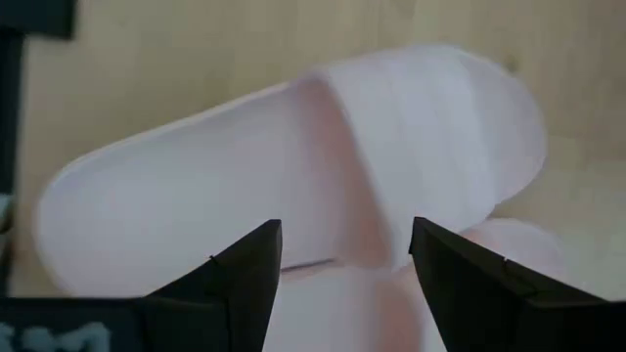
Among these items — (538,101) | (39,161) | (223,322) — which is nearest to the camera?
(223,322)

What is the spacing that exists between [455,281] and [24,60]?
204mm

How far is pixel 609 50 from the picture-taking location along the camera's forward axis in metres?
0.21

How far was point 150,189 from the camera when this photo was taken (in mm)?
167

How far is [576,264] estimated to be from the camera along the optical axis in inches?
9.30

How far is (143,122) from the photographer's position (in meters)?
0.16

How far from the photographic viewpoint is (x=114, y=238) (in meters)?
0.17

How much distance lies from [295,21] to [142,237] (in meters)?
0.14

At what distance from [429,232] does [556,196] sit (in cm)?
19.1

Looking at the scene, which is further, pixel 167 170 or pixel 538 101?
pixel 538 101

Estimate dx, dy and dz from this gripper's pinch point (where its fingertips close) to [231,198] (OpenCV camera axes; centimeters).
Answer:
(-5.7, -0.7, 6.7)

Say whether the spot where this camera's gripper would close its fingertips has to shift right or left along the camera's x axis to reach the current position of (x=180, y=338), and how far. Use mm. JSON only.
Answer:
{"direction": "left", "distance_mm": 29}

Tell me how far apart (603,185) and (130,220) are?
1.039 ft

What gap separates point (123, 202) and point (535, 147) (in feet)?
0.84

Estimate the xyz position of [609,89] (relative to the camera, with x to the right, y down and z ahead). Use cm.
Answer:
(20.4, -6.1, 21.5)

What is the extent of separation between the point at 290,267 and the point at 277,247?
0.329 ft

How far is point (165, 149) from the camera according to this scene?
6.52 inches

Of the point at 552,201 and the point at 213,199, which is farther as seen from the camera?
the point at 552,201

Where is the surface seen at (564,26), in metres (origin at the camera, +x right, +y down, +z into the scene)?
(0.161, -0.097, 0.200)

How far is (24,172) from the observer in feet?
0.51

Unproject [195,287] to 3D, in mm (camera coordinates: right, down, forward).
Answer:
(-23, 21, 61)

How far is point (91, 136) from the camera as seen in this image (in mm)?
160

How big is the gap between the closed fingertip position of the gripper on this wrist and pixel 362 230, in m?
0.09

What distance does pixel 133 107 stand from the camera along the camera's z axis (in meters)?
0.16

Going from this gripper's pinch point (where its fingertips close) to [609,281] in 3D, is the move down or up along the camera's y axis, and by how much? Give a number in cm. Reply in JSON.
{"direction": "down", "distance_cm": 6.3}

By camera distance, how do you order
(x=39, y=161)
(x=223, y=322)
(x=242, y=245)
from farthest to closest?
(x=39, y=161), (x=242, y=245), (x=223, y=322)

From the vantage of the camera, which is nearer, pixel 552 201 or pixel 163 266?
pixel 163 266
